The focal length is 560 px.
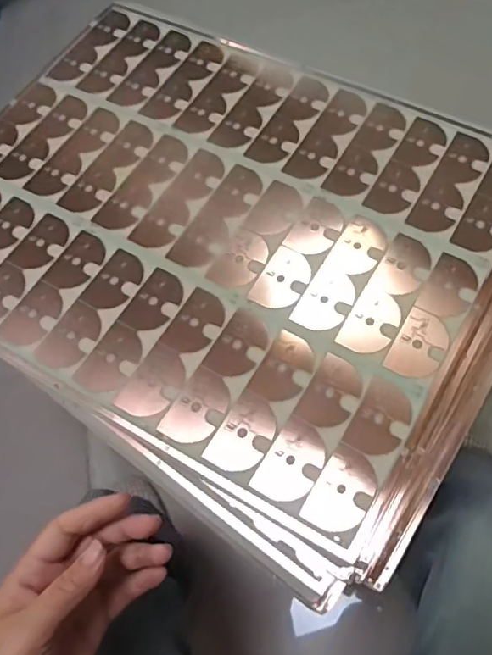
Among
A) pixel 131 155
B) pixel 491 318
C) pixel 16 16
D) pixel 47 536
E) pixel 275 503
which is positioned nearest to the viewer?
pixel 47 536

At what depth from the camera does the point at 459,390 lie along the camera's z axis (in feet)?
1.407

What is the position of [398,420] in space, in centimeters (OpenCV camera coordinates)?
(11.7, 7.0, 40.8)

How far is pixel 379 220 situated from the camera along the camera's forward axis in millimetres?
480

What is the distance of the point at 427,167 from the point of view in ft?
1.609

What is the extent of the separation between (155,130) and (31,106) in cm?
14.0

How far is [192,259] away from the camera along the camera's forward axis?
1.627 feet

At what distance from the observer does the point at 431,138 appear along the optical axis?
0.503 metres

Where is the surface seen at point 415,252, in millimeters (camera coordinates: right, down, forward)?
(147, -65, 460)

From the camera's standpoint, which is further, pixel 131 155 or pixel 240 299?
pixel 131 155

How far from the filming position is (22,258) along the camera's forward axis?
1.741 ft

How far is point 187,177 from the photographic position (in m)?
0.535

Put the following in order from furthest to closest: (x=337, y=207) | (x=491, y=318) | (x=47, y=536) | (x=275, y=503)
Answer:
(x=337, y=207)
(x=491, y=318)
(x=275, y=503)
(x=47, y=536)

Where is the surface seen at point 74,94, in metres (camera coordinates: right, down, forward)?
(-0.174, -0.245, 0.611)

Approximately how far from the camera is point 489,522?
0.411 metres

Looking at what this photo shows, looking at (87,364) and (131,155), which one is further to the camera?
(131,155)

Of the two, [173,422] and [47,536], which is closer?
[47,536]

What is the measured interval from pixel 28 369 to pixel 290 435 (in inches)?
8.72

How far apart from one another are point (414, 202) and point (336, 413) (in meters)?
0.205

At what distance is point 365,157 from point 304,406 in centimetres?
24.5

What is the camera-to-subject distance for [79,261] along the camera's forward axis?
51.5cm

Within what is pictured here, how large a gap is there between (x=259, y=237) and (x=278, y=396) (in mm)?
146

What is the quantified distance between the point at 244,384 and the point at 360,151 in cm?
24.7
